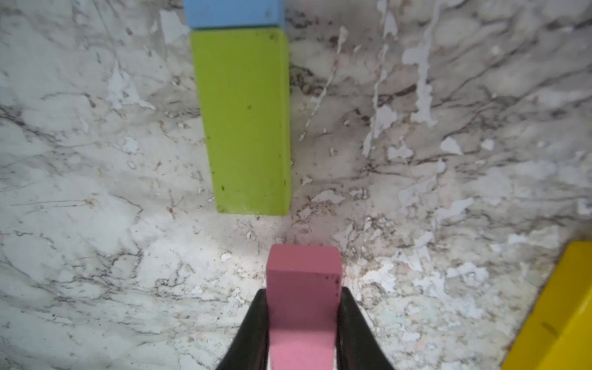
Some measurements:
**Question:** Please determine how far apart the green block near column 239, row 57 and the blue block near column 206, row 13 are. Answer in centimeters.
**Answer:** 1.4 cm

**Question:** will need to grip the green block near column 239, row 57, how wide is it
Answer in centimeters.
**Answer:** 3.0 cm

